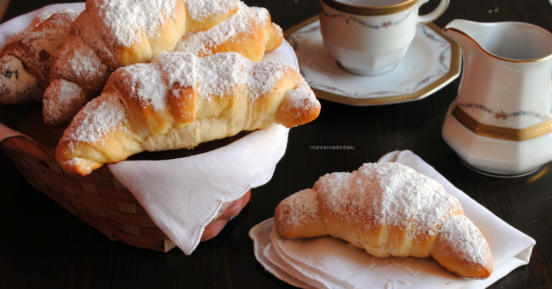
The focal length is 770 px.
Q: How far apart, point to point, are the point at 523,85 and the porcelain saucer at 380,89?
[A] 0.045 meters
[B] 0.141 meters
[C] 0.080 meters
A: [B]
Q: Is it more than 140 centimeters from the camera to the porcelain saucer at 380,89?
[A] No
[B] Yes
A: [A]
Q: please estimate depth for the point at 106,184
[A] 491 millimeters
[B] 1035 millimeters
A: [A]
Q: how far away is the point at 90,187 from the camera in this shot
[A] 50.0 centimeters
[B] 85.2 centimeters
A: [A]
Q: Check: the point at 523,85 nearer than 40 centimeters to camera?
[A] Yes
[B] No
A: [B]
